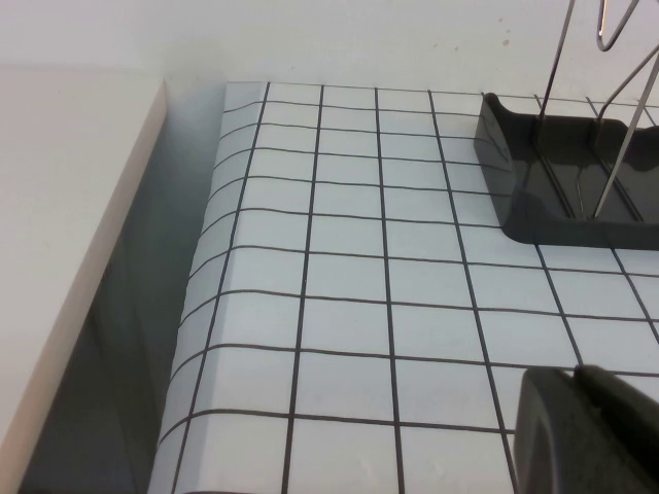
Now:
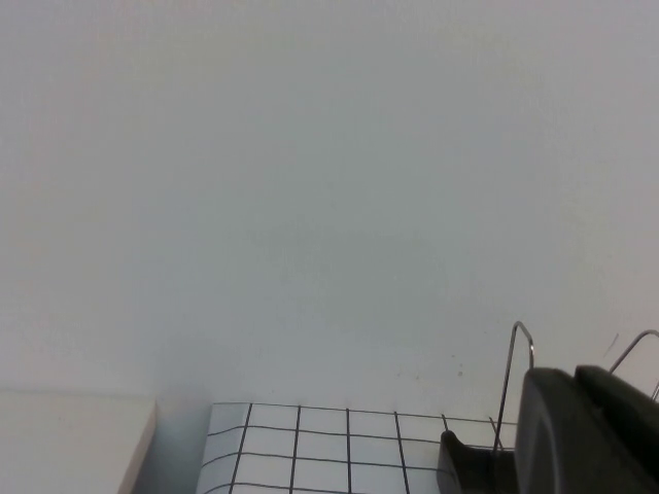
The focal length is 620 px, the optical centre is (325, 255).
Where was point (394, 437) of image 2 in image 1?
[428, 112]
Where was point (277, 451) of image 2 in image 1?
[300, 122]
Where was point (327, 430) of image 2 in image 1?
[354, 106]
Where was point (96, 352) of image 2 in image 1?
[89, 17]
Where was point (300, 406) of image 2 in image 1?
[323, 84]
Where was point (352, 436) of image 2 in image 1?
[381, 111]
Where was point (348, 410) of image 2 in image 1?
[377, 88]
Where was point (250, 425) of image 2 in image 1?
[269, 100]
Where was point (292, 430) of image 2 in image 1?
[316, 105]
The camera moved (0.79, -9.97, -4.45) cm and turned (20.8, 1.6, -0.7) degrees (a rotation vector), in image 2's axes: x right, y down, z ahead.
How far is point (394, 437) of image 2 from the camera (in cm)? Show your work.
Same point in image 1: (428, 112)
Lens distortion: small
Corrected for the turn = (428, 112) rotated by (-20.8, -1.6, 0.7) degrees = (409, 341)
Shift in y = 341 - 437 = -96 px
Pixels from centre = 341 - 255 = 86 px
Depth = (focal length * move down - pixels from centre * move ahead) / shift = (620 * (-9.97) - 86 * (-4.45)) / (-96) = (-6181.4 - (-382.7)) / (-96) = -5798.7 / (-96) = 60.4 cm
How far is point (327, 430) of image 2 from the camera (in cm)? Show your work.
Same point in image 1: (354, 106)
Lens distortion: small
Corrected for the turn = (354, 106) rotated by (-20.8, -1.6, 0.7) degrees = (336, 335)
Shift in y = 335 - 430 = -95 px
Pixels from centre = 335 - 255 = 80 px
Depth = (focal length * move down - pixels from centre * move ahead) / shift = (620 * (-9.97) - 80 * (-4.45)) / (-95) = (-6181.4 - (-356)) / (-95) = -5825.4 / (-95) = 61.3 cm
